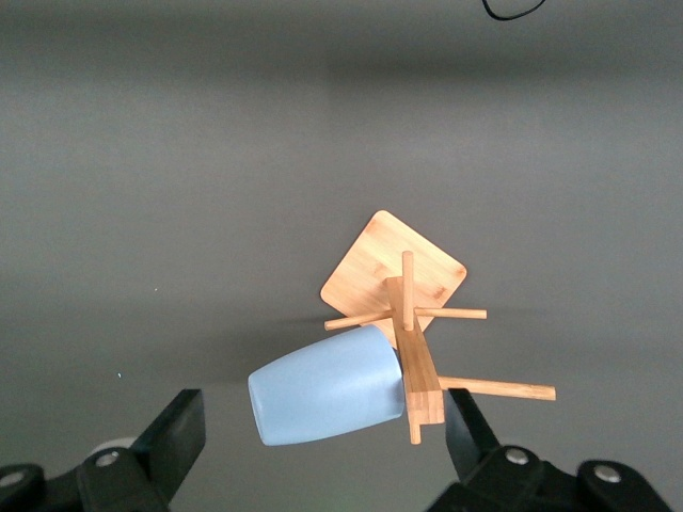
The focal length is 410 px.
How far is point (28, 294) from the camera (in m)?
0.65
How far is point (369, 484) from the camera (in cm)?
68.1
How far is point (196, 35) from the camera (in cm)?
57.1
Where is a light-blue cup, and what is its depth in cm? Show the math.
Location: (337, 386)
Edge pixels: (253, 411), (399, 366)
Size in pixels = √((399 - 253)² + (411 - 366)²) = 153 px
Physical size ≈ 11.0 cm
Distance = focal length × physical size / size in pixels = 410 × 11.0 / 153 = 29.5 cm
